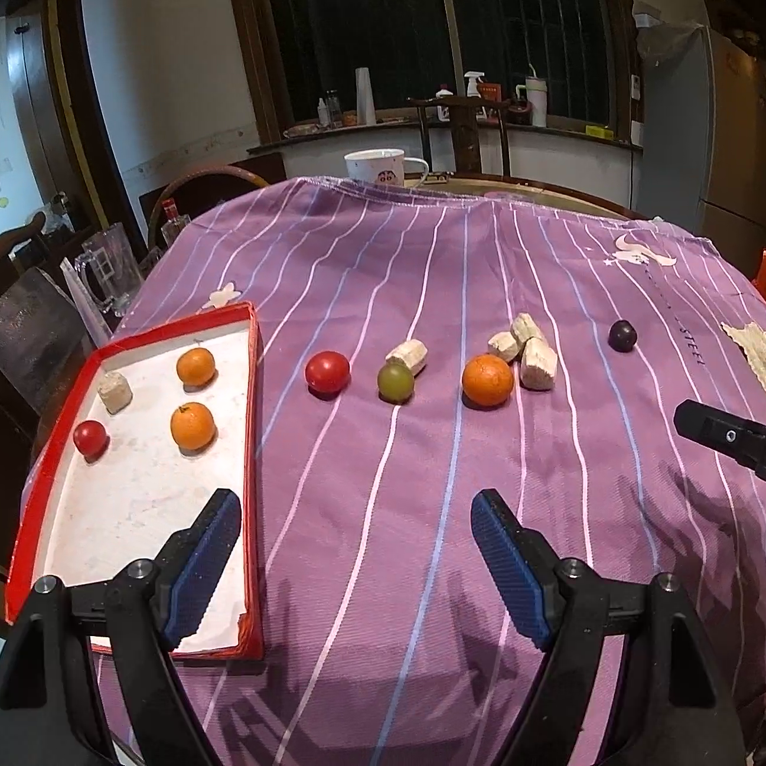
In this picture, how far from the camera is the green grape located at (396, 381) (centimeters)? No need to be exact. 24 centimeters.
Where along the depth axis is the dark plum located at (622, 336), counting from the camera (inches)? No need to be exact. 10 inches.
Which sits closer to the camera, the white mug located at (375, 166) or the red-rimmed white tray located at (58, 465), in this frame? The red-rimmed white tray.
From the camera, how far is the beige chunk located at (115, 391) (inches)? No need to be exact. 11 inches.
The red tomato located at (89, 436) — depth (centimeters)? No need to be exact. 24 centimeters.
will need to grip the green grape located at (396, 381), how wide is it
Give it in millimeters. 25 millimeters.
